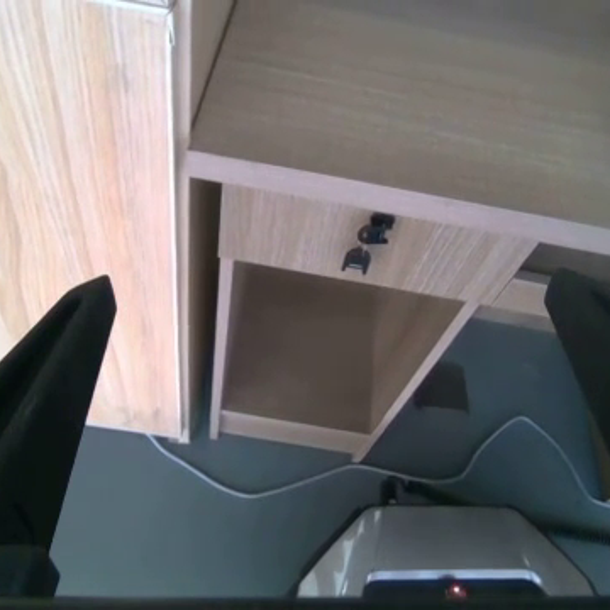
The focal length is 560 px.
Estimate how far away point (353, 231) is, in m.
0.510
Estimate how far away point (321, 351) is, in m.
1.034
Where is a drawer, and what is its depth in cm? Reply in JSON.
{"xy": [285, 231], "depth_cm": 52.7}
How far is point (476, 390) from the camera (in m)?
1.150
